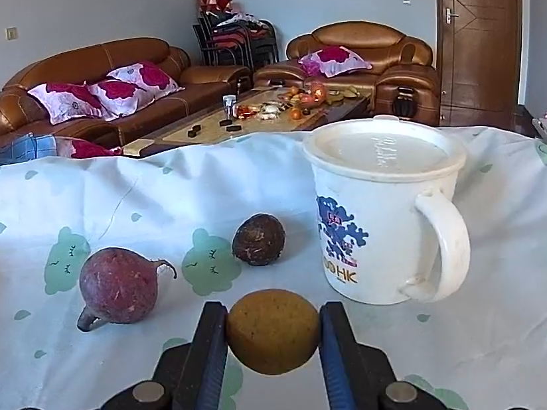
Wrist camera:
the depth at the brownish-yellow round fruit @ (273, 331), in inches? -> 4.2
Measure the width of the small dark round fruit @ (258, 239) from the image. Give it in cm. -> 3.7
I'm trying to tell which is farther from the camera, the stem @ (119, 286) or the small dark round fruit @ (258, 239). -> small dark round fruit
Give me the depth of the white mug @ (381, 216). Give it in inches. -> 8.5
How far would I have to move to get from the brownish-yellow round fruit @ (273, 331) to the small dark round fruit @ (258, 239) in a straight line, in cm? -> 18.6
